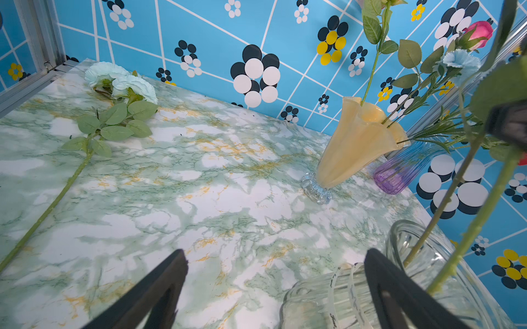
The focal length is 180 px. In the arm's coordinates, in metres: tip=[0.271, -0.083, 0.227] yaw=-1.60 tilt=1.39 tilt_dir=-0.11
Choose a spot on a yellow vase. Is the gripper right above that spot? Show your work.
Yellow vase: at (356, 148)
Spot straight below the gripper: below the image
Error right in the image ≈ 0.194 m
Error up in the image ≈ 0.242 m
Image right, in the arm's axes = (cos(yaw), sin(yaw)) = (cos(-1.60), sin(-1.60)) = (-0.029, -1.000)
Image up, in the arm's axes = (-sin(yaw), cos(yaw)) = (1.000, -0.029)
Move = error right × image right + error up × image up = 0.194 × (-0.029, -1.000) + 0.242 × (1.000, -0.029) = (0.236, -0.201) m
Target = tip + move = (0.271, -0.083) + (0.236, -0.201) = (0.507, -0.284) m
Length of the move = √(0.236² + (-0.201)²) = 0.310 m
Lined up (within 0.02 m)? 0.310 ≥ 0.02, so no
